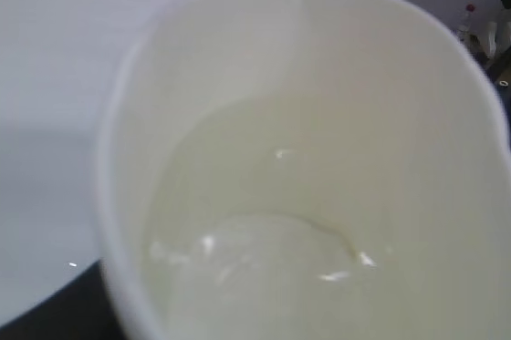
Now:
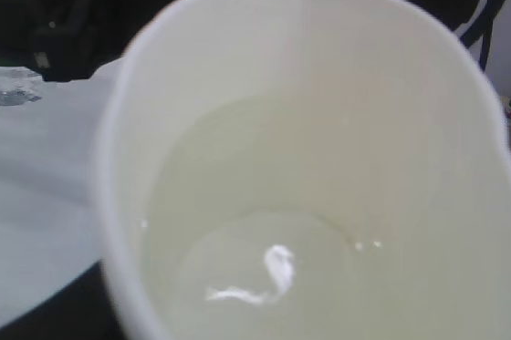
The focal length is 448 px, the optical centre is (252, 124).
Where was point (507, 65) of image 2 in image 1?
out of view
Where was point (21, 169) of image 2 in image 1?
out of view
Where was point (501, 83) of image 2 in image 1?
[439, 16]
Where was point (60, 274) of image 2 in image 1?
out of view
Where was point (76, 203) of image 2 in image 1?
out of view
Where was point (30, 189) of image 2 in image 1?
out of view
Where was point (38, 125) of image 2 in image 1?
out of view
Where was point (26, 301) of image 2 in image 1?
out of view
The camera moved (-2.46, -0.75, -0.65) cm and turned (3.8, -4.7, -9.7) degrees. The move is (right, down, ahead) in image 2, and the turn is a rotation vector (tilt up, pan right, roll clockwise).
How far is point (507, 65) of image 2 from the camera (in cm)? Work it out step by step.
Same point in image 1: out of view, so can't triangulate
Depth ≈ 187.9 cm
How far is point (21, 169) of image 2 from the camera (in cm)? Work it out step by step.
Same point in image 1: out of view, so can't triangulate
Depth ≈ 25.8 cm
